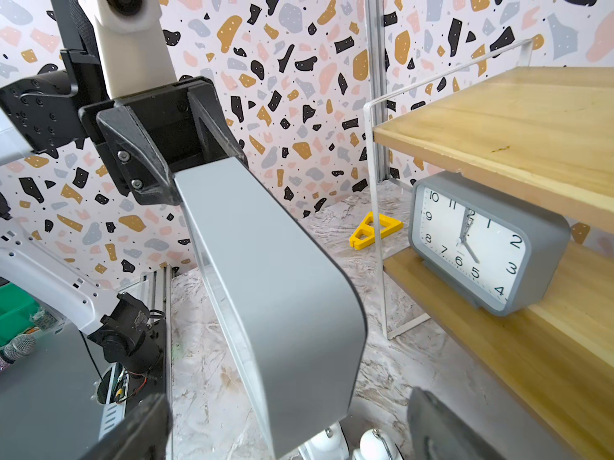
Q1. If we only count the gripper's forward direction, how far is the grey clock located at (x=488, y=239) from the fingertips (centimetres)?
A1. 18.6 centimetres.

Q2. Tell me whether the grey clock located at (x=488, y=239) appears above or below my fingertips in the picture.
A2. Above.

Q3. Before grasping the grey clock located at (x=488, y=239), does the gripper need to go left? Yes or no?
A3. No.

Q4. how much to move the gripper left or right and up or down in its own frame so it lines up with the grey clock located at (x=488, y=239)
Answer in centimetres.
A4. Right: 19.1 centimetres / down: 2.7 centimetres.

